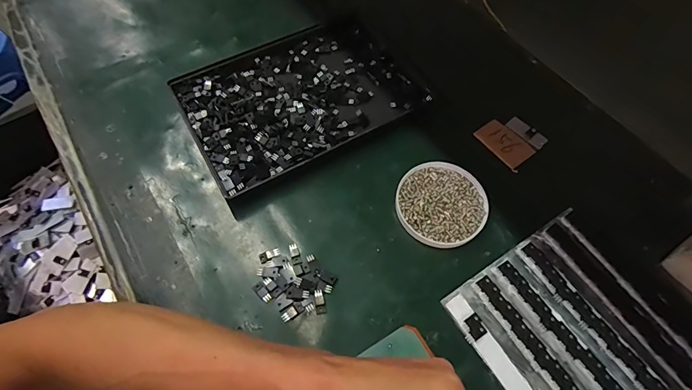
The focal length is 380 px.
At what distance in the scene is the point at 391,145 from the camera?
470mm

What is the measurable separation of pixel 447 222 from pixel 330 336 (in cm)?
17.0

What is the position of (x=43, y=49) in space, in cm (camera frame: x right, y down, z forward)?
(-42.5, -20.4, 52.1)

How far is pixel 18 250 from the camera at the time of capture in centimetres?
60.2

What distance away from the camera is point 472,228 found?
40.6 centimetres

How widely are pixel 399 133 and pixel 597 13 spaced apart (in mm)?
1898

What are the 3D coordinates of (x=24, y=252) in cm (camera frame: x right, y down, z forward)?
(-51.2, 9.1, 59.1)

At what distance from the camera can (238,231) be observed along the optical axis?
1.347 feet

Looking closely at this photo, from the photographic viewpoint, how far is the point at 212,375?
274mm

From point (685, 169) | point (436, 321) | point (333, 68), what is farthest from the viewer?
point (685, 169)

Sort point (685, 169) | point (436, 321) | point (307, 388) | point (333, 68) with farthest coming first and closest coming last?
1. point (685, 169)
2. point (333, 68)
3. point (436, 321)
4. point (307, 388)

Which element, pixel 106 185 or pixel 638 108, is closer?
pixel 106 185

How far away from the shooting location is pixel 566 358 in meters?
0.35

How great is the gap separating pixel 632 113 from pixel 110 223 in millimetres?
2061

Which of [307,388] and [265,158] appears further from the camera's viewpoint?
[265,158]

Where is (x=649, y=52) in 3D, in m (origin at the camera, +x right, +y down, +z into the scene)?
(1.358, -0.637, 1.713)

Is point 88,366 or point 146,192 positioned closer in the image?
point 88,366

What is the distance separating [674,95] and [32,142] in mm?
2359

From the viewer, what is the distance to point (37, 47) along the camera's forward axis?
52.2 centimetres

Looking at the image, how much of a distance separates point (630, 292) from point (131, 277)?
0.50 m

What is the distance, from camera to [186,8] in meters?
0.55

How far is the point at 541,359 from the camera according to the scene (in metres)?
0.35

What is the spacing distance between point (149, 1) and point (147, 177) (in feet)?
1.08
